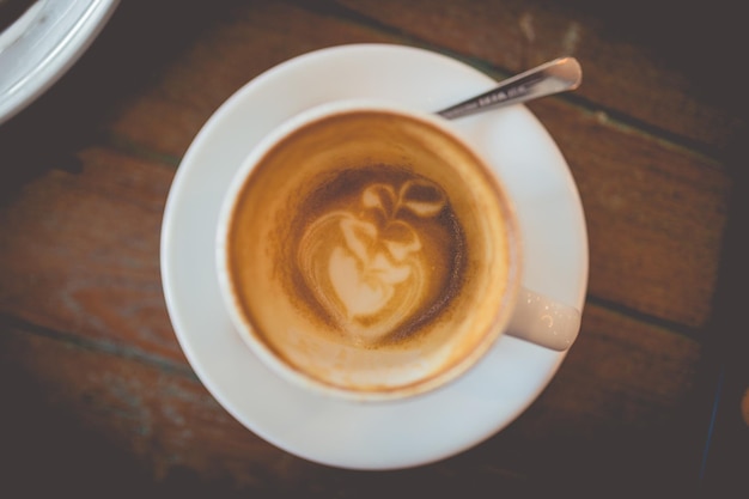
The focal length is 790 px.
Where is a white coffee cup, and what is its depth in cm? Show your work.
Pixel: (375, 255)
Opposite edges: (227, 190), (572, 338)
Apparent size = sqrt((572 - 227)**2 + (338 - 190)**2) = 375 px
Actual size ~ 12.6 cm
Depth = focal length * actual size / apparent size = 790 * 12.6 / 375 = 26.5 cm
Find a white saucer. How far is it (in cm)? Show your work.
Pixel: (338, 418)
Opposite edges: (352, 468), (388, 48)
Apparent size = sqrt((388 - 352)**2 + (468 - 48)**2) = 422 px
Actual size ~ 14.9 cm
Depth = focal length * actual size / apparent size = 790 * 14.9 / 422 = 27.9 cm
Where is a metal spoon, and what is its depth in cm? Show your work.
Pixel: (523, 87)
Opposite edges: (440, 115), (580, 68)
Apparent size = sqrt((580 - 440)**2 + (115 - 68)**2) = 148 px
Actual size ~ 4.9 cm
Depth = focal length * actual size / apparent size = 790 * 4.9 / 148 = 26.2 cm
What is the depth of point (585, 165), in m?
0.326
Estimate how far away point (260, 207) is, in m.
0.255
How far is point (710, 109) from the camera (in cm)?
33.3
